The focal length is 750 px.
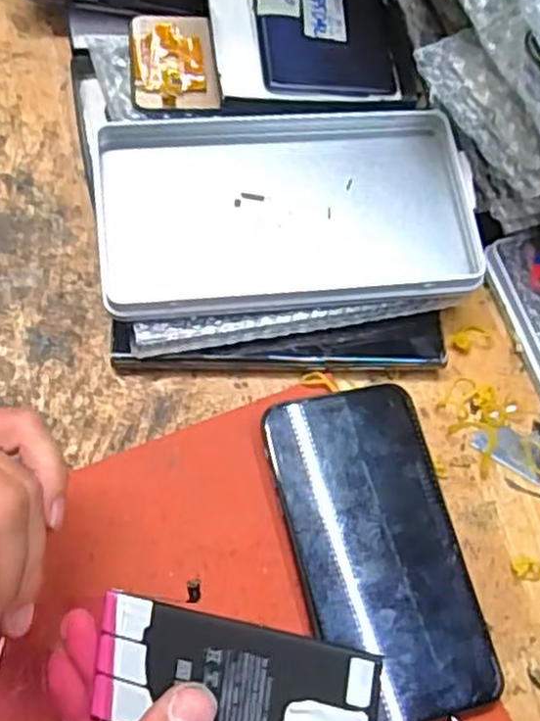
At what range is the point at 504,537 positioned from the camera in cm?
35.0

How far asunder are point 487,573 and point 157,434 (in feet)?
0.548

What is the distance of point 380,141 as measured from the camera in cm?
40.9

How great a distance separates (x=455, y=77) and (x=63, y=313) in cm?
22.0

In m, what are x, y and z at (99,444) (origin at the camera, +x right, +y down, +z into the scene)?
(-0.080, 0.040, 0.348)

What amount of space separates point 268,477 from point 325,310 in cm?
8.5

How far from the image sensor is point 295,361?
0.369m

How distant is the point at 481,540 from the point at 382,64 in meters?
0.262

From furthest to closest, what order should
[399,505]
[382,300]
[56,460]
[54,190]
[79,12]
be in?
[79,12] → [54,190] → [382,300] → [399,505] → [56,460]

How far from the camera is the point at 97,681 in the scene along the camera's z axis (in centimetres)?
25.1

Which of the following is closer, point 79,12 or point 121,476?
point 121,476

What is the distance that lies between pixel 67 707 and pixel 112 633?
0.032 m

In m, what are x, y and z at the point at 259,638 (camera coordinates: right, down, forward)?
(-0.003, 0.087, 0.228)

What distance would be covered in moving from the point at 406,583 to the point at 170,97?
269 millimetres

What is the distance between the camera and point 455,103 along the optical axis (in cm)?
36.1

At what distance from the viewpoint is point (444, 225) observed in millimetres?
383

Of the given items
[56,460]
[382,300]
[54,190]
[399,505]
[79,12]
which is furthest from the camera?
[79,12]

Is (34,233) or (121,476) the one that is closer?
(121,476)

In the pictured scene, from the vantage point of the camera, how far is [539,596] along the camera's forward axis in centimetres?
33.8

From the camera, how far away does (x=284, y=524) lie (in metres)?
0.334

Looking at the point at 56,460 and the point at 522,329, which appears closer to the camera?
the point at 56,460

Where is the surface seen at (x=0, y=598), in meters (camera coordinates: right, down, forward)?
(-0.086, 0.076, 0.235)

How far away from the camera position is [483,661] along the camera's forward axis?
0.307m
